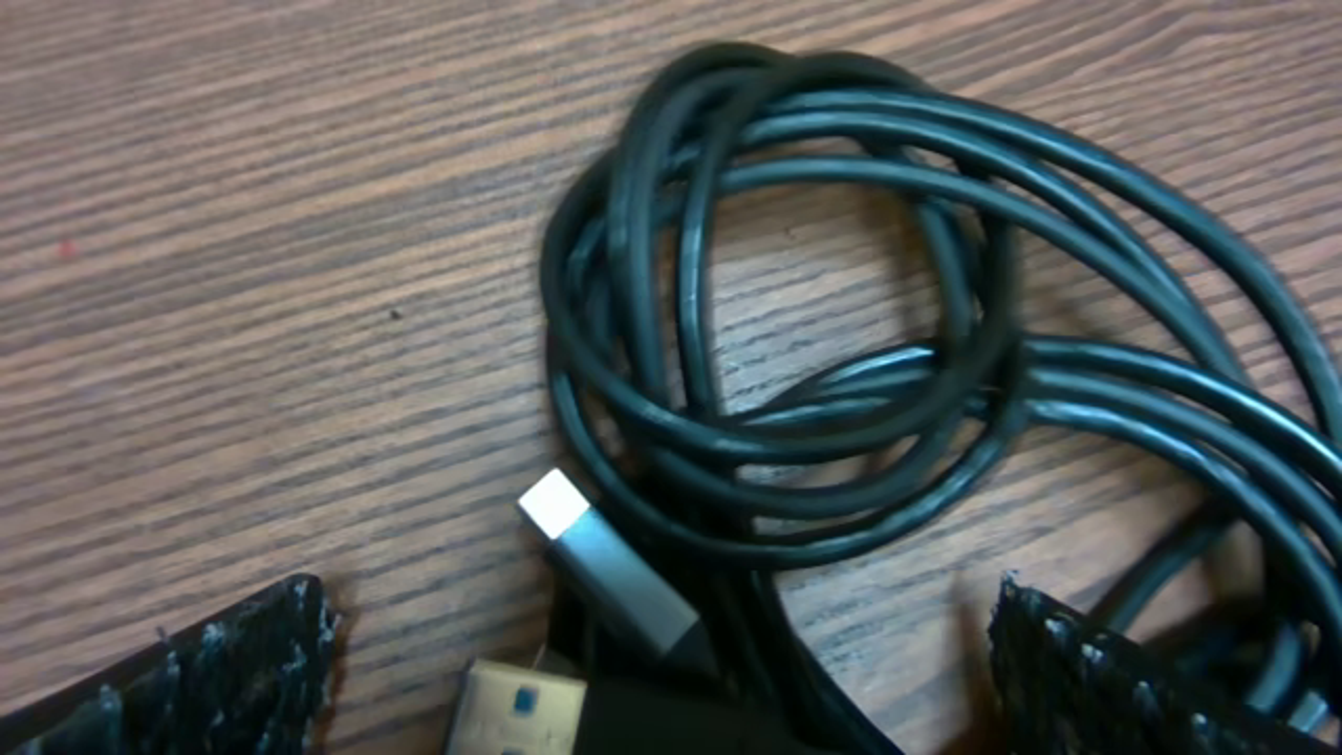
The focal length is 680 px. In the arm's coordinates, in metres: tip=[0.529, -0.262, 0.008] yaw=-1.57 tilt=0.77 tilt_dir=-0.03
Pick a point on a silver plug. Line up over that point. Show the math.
Silver plug: pixel (604, 554)
Spot straight below the gripper: (665, 619)
Error right in the picture: about -0.009 m
Error up in the picture: about 0.008 m
Picture right, in the arm's axes = (cos(yaw), sin(yaw)) = (cos(-1.57), sin(-1.57)) = (0.001, -1.000)
Picture up, in the arm's axes = (-sin(yaw), cos(yaw)) = (1.000, 0.001)
Move = error right * picture right + error up * picture up = -0.009 * (0.001, -1.000) + 0.008 * (1.000, 0.001) = (0.008, 0.009) m
Target = tip + move = (0.529, -0.262) + (0.008, 0.009) = (0.537, -0.253) m
Length of the move = sqrt(0.008^2 + 0.009^2) = 0.012 m
Lined up already (within 0.02 m)? 0.012 < 0.02, so yes
